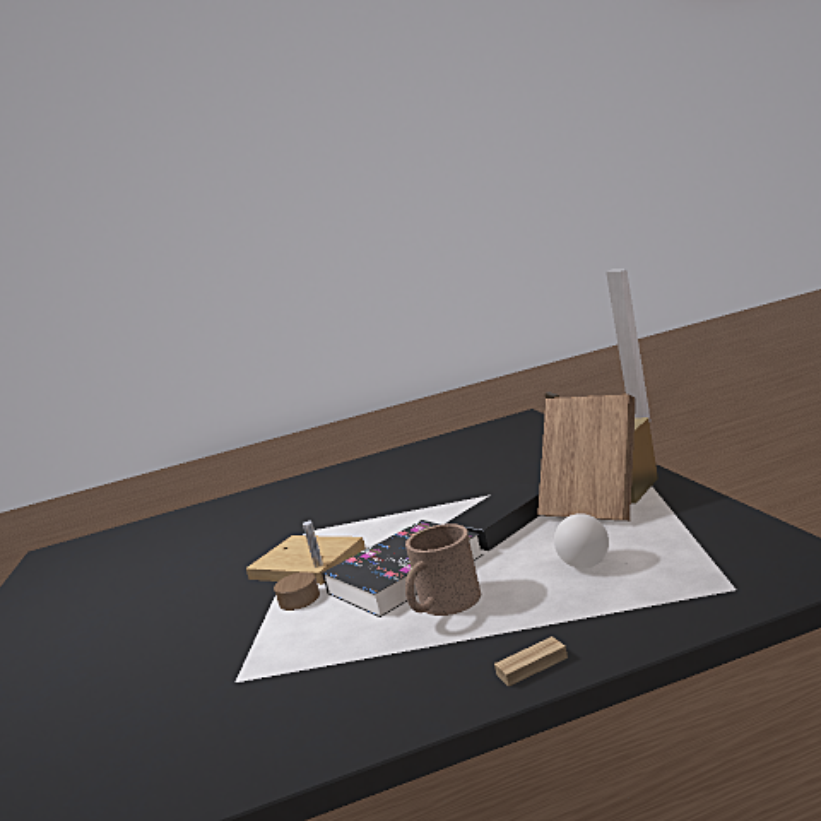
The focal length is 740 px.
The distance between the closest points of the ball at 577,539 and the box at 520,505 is 11.7 cm.
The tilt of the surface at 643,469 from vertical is 0°.
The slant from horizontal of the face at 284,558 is 0°.
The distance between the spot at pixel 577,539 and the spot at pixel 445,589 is 16.8 cm.
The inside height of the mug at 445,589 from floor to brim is 8.1 cm.
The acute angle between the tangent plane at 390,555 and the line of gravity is 90°.
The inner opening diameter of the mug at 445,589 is 6.7 cm.
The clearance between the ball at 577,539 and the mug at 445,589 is 10.2 cm.
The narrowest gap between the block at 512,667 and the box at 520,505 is 26.5 cm.
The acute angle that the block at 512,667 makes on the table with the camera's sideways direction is 23°.
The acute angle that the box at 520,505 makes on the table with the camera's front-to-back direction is 49°.
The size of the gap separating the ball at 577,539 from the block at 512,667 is 14.5 cm.
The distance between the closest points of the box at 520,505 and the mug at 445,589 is 8.9 cm.
